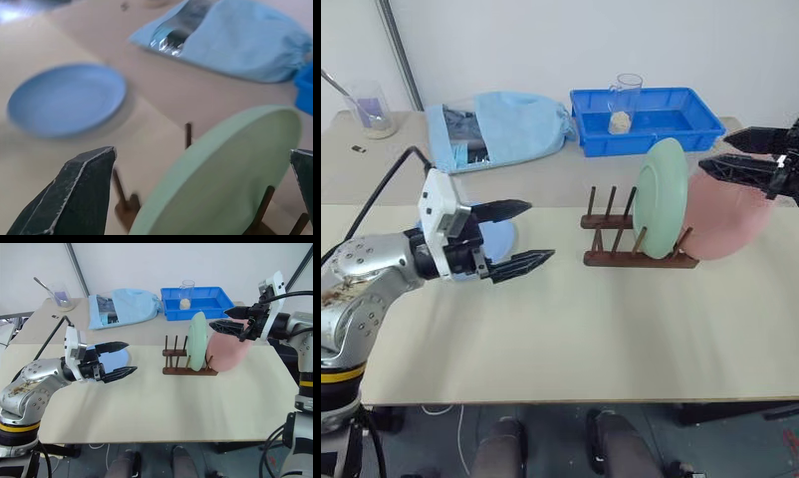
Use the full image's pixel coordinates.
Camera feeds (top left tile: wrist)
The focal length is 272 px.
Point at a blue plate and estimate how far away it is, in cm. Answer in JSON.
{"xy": [67, 98], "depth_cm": 46.8}
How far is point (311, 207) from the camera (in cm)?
9.0
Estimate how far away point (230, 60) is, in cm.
50.3
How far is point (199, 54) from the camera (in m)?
0.521
